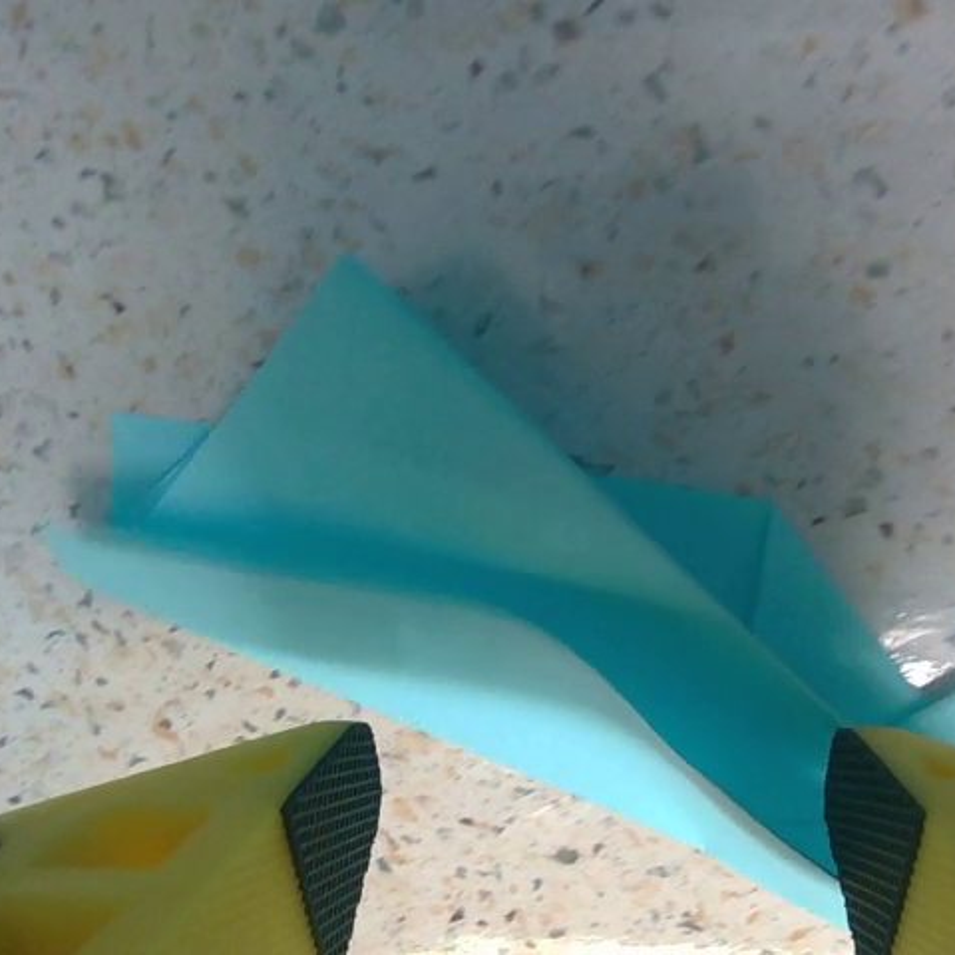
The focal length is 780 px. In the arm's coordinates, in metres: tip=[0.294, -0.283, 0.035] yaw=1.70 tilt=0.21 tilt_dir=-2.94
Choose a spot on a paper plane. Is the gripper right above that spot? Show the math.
Paper plane: at (552, 597)
Going straight down, the gripper lands at: (605, 671)
Offset right in the image ≈ -0.008 m
Offset up in the image ≈ 0.011 m
Image right, in the arm's axes = (cos(yaw), sin(yaw)) = (cos(1.70), sin(1.70)) = (-0.129, 0.992)
Image up, in the arm's axes = (-sin(yaw), cos(yaw)) = (-0.992, -0.129)
Move = offset right · image right + offset up · image up = -0.008 · (-0.129, 0.992) + 0.011 · (-0.992, -0.129) = (-0.010, -0.009) m
Goal = tip + move = (0.294, -0.283) + (-0.010, -0.009) = (0.284, -0.292) m
Distance to move = √((-0.010)² + (-0.009)²) = 0.013 m
Lined up (within 0.02 m)? 0.013 < 0.02, so yes
